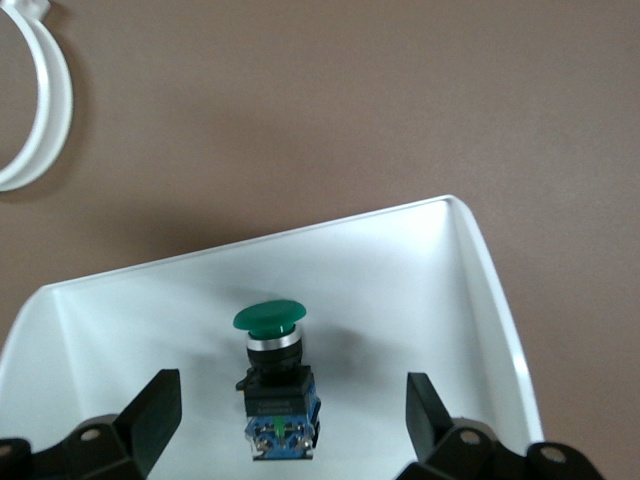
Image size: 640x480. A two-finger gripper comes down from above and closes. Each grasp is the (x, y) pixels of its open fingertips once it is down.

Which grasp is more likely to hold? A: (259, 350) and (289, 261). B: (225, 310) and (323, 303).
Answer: B

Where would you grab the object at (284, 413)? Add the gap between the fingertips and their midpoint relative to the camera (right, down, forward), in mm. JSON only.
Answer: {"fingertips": [[231, 372], [333, 362]], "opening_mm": 61, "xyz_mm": [-24, 73, 225]}

